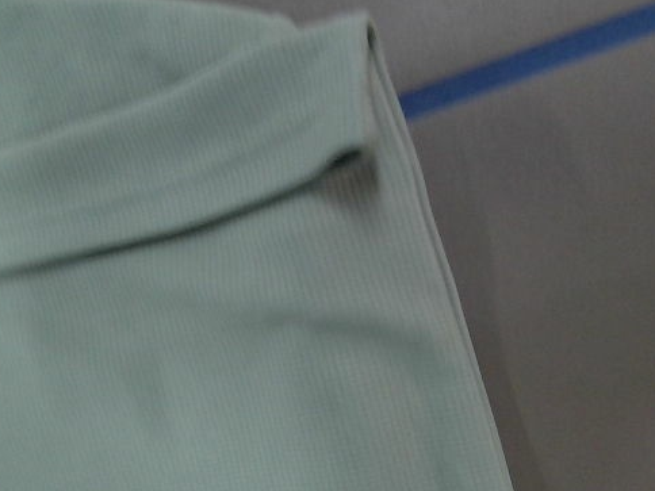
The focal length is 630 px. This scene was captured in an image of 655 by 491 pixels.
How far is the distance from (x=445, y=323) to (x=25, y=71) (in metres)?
0.184

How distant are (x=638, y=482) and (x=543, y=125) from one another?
122 mm

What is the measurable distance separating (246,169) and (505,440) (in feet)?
0.422

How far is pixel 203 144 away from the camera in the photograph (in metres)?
0.224

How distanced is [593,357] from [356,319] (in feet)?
0.259

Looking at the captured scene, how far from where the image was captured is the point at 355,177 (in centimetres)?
21.7

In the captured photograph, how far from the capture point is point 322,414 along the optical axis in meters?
0.214

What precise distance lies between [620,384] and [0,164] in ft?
0.778

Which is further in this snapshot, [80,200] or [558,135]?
[80,200]

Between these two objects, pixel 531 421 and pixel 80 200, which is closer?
pixel 531 421

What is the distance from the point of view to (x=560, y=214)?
211 millimetres

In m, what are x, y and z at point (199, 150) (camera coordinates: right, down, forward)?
(-0.046, -0.034, 0.225)

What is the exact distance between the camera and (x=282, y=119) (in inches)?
8.60

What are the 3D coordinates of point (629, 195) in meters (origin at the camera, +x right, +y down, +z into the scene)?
(0.098, -0.016, 0.208)

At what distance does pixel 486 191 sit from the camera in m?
0.215

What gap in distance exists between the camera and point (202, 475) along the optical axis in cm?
22.2

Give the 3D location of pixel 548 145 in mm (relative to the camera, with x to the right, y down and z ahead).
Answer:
(73, -33, 213)

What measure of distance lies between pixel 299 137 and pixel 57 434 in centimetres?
14.4

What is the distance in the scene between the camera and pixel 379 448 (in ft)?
0.692

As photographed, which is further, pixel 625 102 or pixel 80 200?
pixel 80 200

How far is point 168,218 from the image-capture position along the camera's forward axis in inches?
8.93
